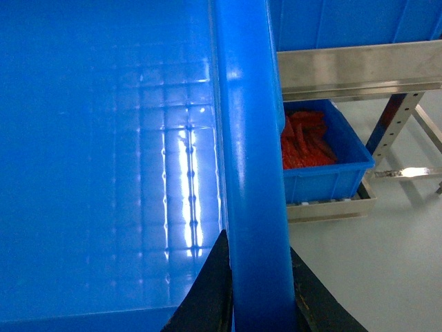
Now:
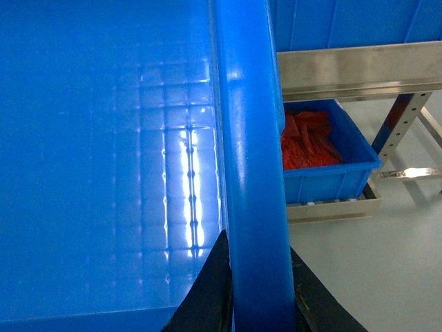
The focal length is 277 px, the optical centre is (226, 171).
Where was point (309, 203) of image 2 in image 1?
[303, 203]
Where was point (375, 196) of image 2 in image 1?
[369, 196]
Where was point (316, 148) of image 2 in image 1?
[311, 148]
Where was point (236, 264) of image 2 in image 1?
on the gripper
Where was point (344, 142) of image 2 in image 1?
[339, 142]
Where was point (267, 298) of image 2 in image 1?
on the gripper
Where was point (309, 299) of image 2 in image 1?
on the gripper
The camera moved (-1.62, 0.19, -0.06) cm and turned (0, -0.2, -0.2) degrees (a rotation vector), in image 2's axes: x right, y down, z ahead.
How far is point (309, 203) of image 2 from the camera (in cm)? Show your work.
Same point in image 1: (303, 203)
Lens distortion: small
Corrected for the turn = (303, 203) rotated by (0, 0.2, 0.2) degrees = (304, 203)
Shift in x = 304 - 309 = -5 px, too small to triangulate
Depth by eye: about 96.4 cm
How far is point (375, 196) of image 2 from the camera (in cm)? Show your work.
Same point in image 1: (369, 196)
Lens distortion: small
Corrected for the turn = (369, 196) rotated by (0, 0.2, 0.2) degrees = (370, 197)
Shift in x = 370 - 375 = -5 px, too small to triangulate
Depth by eye: about 95.2 cm
